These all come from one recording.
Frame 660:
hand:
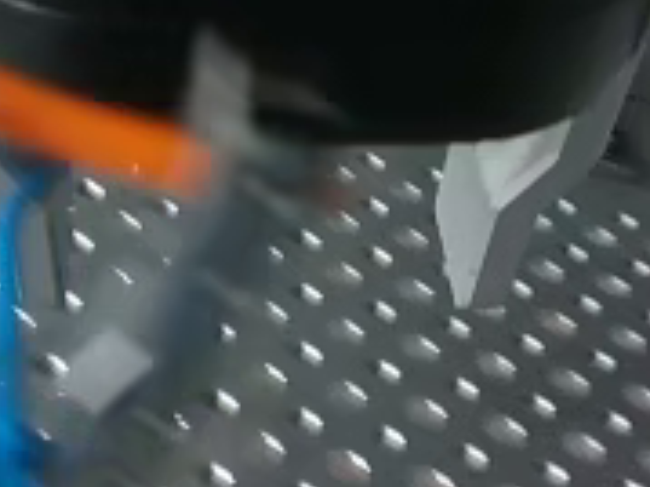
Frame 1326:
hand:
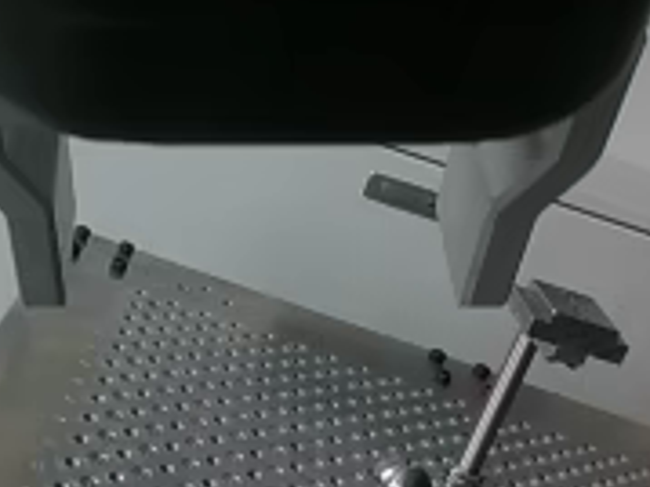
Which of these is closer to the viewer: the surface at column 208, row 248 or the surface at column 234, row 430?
The surface at column 234, row 430

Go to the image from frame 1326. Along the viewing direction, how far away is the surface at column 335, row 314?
1200 millimeters

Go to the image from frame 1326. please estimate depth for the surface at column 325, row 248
1178 millimeters

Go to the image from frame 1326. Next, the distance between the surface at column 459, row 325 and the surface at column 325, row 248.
166 millimeters

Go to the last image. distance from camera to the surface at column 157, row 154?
1140 millimeters

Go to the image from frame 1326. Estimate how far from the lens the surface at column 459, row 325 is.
1209 millimeters

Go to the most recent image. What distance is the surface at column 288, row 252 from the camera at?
1179 millimeters

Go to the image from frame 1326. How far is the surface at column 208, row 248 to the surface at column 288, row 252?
86 millimeters

